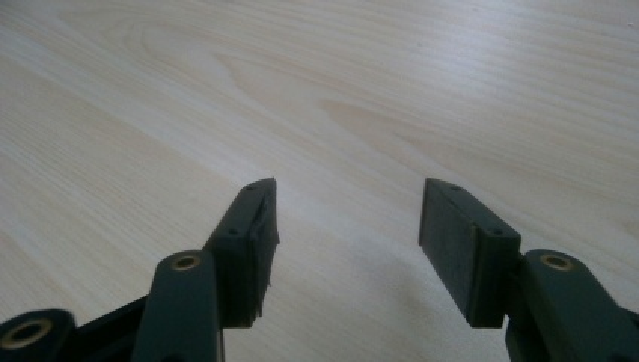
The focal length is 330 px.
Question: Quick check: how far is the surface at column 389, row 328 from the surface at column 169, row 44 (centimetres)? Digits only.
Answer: 22.2

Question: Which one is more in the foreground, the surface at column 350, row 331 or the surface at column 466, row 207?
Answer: surface at column 466, row 207

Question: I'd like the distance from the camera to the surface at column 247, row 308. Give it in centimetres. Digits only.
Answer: 7.1

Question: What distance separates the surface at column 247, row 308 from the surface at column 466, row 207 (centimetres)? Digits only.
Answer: 5.7

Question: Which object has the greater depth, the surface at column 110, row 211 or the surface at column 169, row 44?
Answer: surface at column 169, row 44

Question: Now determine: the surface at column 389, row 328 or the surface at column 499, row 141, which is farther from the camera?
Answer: surface at column 499, row 141

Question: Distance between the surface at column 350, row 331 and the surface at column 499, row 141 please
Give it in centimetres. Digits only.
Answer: 11.3

